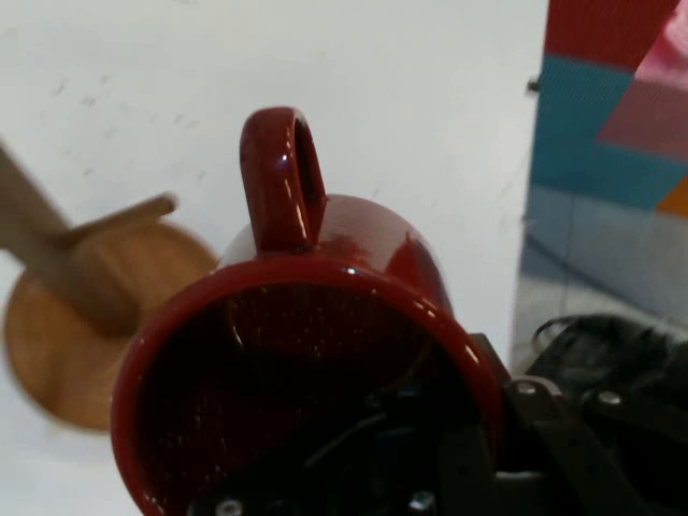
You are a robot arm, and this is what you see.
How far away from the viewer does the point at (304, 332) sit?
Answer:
20.0 centimeters
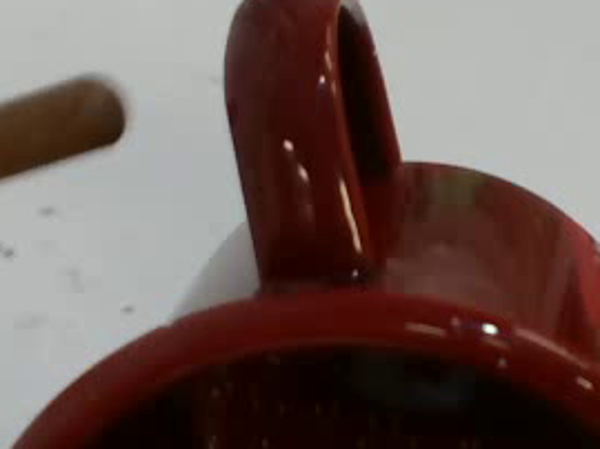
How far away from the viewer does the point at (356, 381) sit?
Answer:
19.6 centimeters
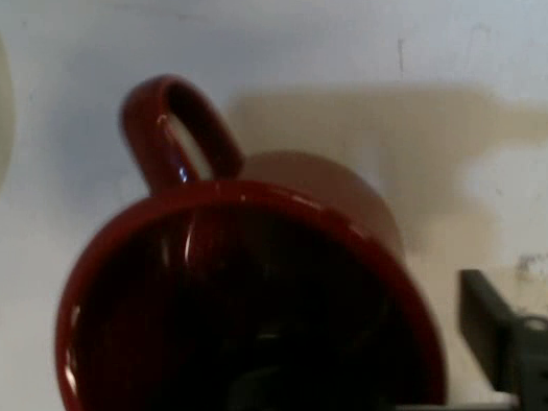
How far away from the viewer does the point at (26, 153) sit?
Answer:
25.2 centimeters
